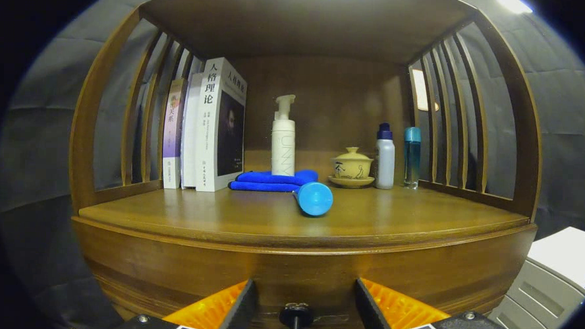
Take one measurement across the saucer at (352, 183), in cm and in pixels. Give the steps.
Actual size ≈ 7.5 cm
Edge pixels: (331, 181), (371, 182)
Size in pixels = √((371 - 331)² + (182 - 181)²) = 40 px
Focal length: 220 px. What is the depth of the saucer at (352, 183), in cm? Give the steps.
Distance = focal length × actual size / size in pixels = 220 × 7.5 / 40 = 41.2 cm
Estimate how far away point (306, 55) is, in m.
0.446
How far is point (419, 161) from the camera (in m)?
0.450
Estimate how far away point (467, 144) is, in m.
0.275
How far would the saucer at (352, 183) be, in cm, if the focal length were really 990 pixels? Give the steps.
Distance = focal length × actual size / size in pixels = 990 × 7.5 / 40 = 185.6 cm
